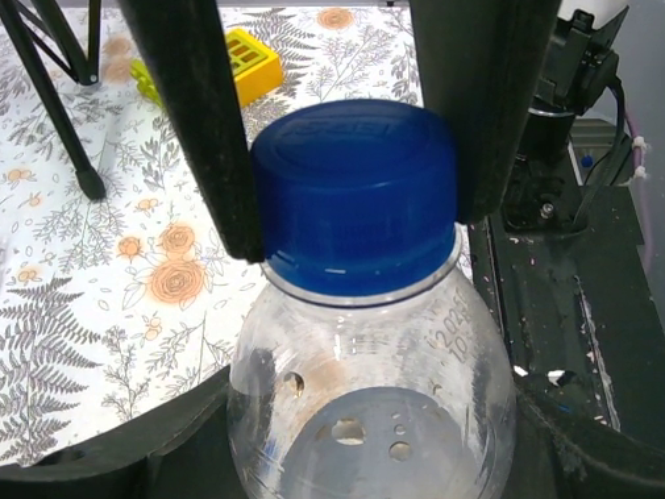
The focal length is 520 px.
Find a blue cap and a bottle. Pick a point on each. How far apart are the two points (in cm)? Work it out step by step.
Blue cap: pixel (356, 179), depth ≈ 6.2 cm
Bottle: pixel (373, 399), depth ≈ 8.1 cm
Gap in the image plane ≈ 3.0 cm
Depth gap = 8.1 − 6.2 = 1.9 cm
Total distance = √(gap in the image plane² + depth gap²) = √(3.0² + 1.9²) = 3.6 cm
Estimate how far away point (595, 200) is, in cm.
45.2
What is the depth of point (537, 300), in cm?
40.6
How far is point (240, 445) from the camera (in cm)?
9.9
